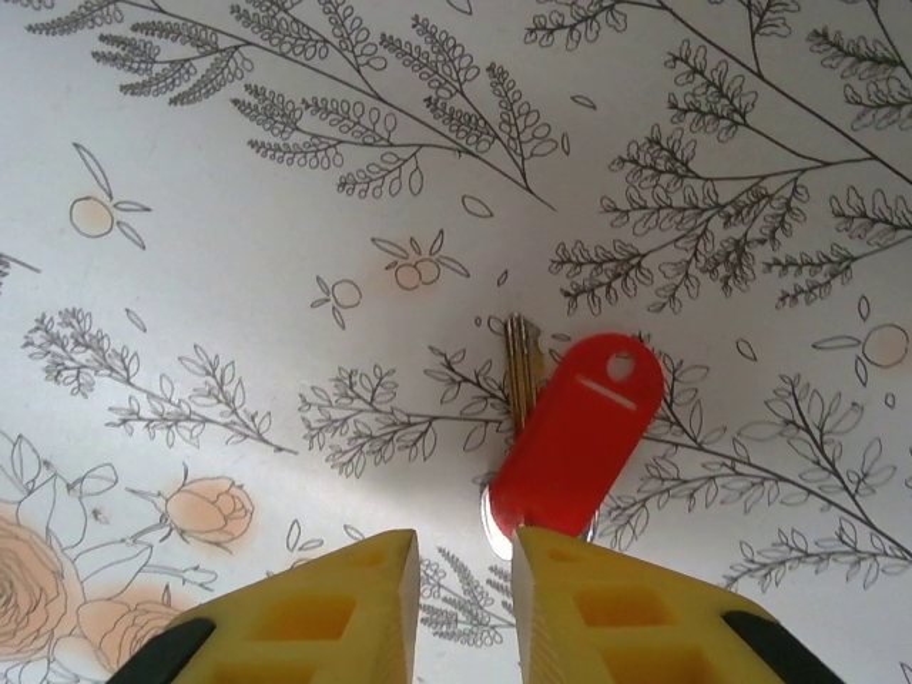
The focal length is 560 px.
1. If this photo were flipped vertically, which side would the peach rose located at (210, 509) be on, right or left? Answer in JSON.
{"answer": "left"}
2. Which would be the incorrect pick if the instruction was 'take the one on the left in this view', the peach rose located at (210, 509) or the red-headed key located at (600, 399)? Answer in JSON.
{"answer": "the red-headed key"}
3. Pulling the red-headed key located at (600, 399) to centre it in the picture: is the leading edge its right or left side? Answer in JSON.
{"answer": "left"}
